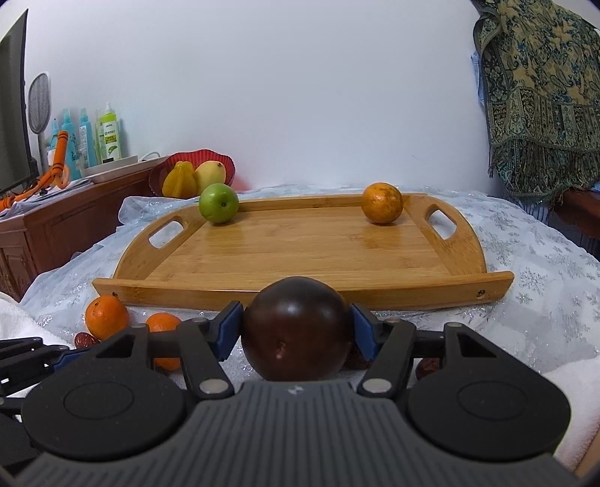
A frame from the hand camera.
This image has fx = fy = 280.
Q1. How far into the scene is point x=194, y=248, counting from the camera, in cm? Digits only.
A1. 32.2

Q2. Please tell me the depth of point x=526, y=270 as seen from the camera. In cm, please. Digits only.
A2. 21.9

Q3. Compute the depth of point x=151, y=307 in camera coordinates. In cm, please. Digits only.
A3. 22.2

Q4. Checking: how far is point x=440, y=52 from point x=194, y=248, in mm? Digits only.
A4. 764

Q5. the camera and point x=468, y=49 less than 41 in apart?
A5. Yes.

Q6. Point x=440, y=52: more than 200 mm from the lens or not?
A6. Yes.

